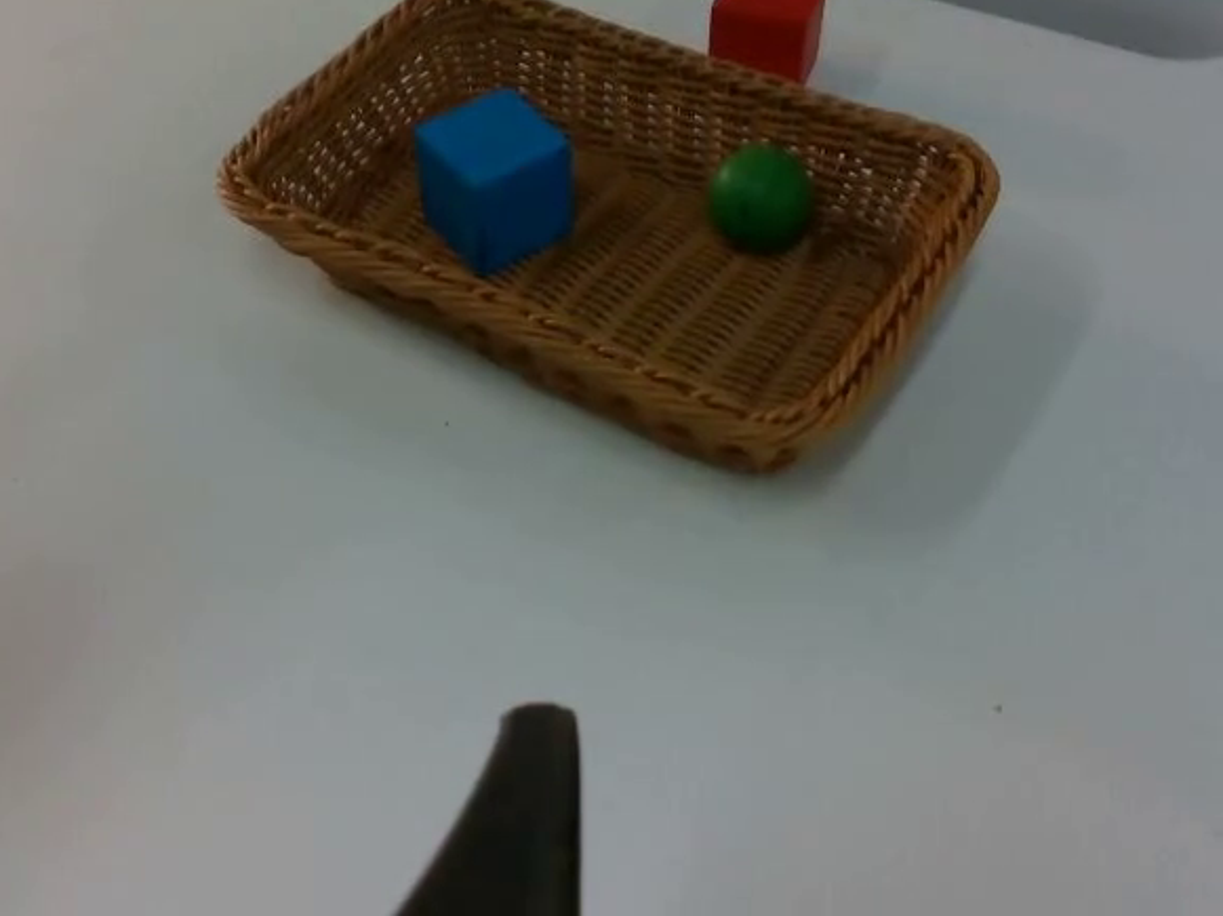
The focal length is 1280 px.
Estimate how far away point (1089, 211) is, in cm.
60.0
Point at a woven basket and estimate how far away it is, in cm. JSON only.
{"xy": [733, 356], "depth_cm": 52.4}
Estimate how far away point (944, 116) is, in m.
0.651
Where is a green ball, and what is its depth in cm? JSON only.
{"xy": [763, 184], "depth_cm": 54.1}
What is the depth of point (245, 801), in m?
0.420
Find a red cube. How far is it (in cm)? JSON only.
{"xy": [767, 15], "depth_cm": 63.1}
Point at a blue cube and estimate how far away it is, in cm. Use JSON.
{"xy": [495, 163], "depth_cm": 52.5}
